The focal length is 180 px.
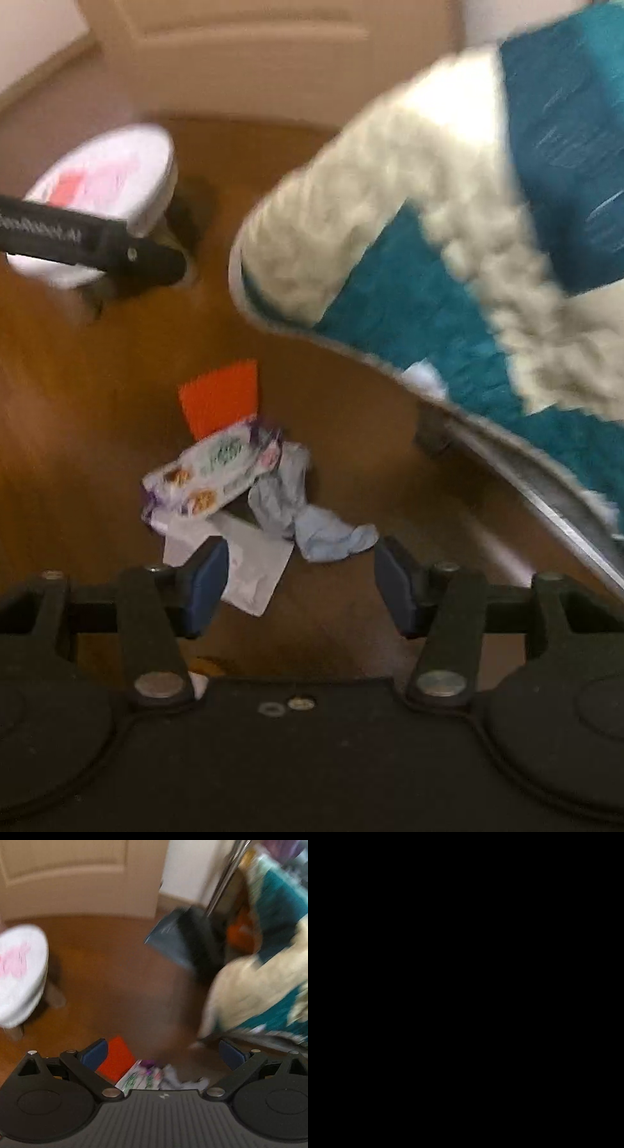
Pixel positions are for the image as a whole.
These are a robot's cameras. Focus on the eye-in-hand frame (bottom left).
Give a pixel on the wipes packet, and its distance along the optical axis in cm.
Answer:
(142, 1077), 35.9 cm

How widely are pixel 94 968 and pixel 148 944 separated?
0.20 m

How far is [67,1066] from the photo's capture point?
7.5 centimetres

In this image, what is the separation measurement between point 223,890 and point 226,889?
21mm

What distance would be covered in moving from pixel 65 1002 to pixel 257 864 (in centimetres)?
62.1

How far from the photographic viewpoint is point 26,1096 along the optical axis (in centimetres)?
4.6

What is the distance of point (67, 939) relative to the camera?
1.915 feet

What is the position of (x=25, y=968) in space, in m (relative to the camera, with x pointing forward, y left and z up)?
(0.313, 0.284, 0.057)

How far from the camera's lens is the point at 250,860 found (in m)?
0.32

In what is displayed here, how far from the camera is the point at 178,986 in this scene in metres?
0.53

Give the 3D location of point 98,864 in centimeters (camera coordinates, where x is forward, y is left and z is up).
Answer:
(46.6, 19.5, 44.0)

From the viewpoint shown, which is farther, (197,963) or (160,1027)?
(197,963)

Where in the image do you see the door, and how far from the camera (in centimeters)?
[71, 875], 49.1 centimeters

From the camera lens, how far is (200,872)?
52.1 centimetres

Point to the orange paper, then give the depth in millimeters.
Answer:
(116,1059), 410 millimeters

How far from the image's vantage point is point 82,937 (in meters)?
0.59

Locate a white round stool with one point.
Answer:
[7,977]

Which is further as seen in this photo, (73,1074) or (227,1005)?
(227,1005)

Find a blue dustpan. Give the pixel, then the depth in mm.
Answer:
[172,942], 607 mm

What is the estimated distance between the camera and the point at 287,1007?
0.644ft

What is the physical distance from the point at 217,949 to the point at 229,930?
0.08 metres

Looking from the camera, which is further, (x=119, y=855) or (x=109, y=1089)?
(x=119, y=855)
